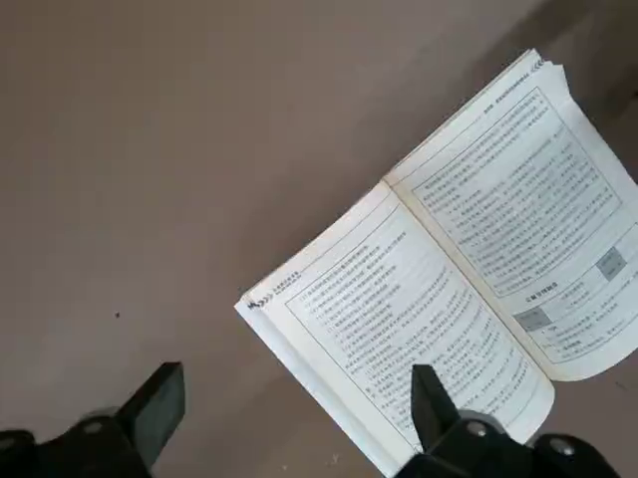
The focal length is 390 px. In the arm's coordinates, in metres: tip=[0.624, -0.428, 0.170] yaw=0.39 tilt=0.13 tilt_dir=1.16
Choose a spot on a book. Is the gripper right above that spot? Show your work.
Book: at (469, 279)
Spot straight below the gripper: (295, 304)
Error right in the picture ≈ 0.145 m
Error up in the picture ≈ 0.015 m
Picture right, in the arm's axes = (cos(yaw), sin(yaw)) = (cos(0.39), sin(0.39)) = (0.925, 0.380)
Picture up, in the arm's axes = (-sin(yaw), cos(yaw)) = (-0.380, 0.925)
Move = error right × picture right + error up × picture up = 0.145 × (0.925, 0.380) + 0.015 × (-0.380, 0.925) = (0.128, 0.069) m
Goal = tip + move = (0.624, -0.428) + (0.128, 0.069) = (0.752, -0.359) m
Distance to move = √(0.128² + 0.069²) = 0.145 m
Lined up (within 0.02 m)? 0.145 ≥ 0.02, so no
